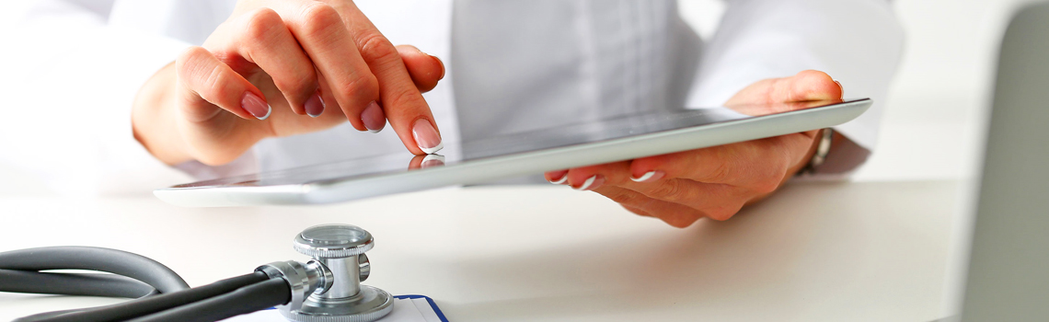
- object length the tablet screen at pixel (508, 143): 240 mm.
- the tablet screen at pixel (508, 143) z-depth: 295 mm.
